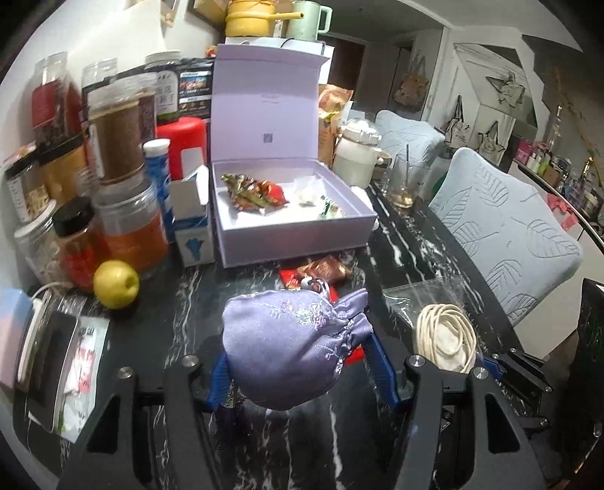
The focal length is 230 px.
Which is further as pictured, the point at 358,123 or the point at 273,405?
the point at 358,123

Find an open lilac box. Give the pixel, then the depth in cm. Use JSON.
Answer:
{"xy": [287, 211], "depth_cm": 39.3}

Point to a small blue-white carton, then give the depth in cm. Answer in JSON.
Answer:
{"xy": [193, 226], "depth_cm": 23.8}

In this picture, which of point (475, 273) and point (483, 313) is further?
point (475, 273)

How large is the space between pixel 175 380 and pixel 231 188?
342 mm

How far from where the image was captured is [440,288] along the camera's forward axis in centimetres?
31.5

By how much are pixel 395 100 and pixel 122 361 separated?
2672 millimetres

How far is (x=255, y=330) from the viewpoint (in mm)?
84

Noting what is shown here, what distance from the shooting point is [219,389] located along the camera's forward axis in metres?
0.07

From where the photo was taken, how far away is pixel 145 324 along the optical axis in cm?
20.0

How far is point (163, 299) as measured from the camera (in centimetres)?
22.9

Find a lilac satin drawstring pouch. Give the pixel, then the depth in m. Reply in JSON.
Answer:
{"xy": [291, 347], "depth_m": 0.081}

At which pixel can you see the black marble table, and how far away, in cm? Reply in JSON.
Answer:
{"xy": [181, 324], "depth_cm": 21.2}

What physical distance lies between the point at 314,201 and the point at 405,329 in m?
0.28

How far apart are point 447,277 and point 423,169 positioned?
0.790 feet

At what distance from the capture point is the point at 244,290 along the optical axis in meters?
0.26

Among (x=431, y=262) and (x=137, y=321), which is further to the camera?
(x=431, y=262)

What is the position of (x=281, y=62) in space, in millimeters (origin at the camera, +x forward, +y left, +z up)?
(352, 41, 395)

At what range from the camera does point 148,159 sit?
0.21m

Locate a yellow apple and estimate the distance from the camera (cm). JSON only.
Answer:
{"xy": [116, 283], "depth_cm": 18.1}

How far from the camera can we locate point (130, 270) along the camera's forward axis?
7.95 inches

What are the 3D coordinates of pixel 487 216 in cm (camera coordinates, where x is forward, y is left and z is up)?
(41.9, -44.8, 9.2)
